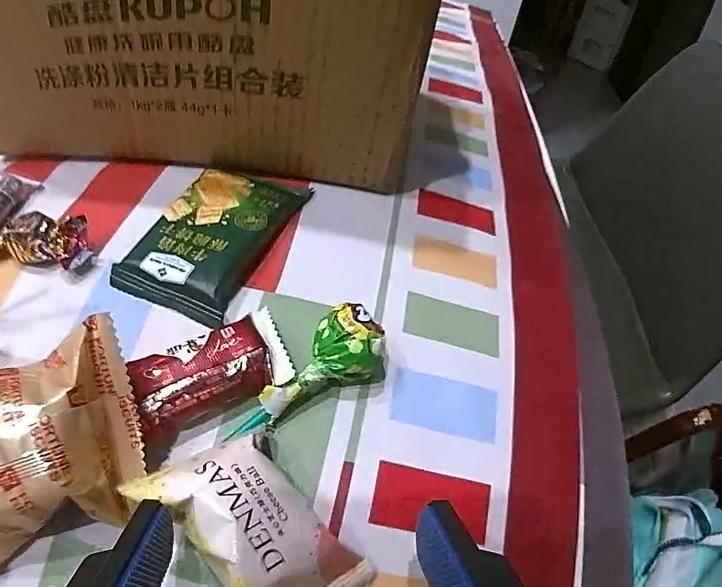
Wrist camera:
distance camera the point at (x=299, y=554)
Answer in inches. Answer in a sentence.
The camera is separated from the point at (x=299, y=554) by 4 inches.
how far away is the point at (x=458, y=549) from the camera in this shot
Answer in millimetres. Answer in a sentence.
The z-distance from the camera to the point at (x=458, y=549) is 90 millimetres.
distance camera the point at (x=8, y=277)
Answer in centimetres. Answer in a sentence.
Seen from the camera, the point at (x=8, y=277) lies at a depth of 17 centimetres.
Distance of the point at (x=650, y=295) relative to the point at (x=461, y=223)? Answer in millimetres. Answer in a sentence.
The straight-line distance between the point at (x=461, y=223) and the point at (x=650, y=295) is 483 millimetres.
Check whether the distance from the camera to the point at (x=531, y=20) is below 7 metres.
Yes
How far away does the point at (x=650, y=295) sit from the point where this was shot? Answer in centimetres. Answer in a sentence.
Seen from the camera, the point at (x=650, y=295) lies at a depth of 57 centimetres.
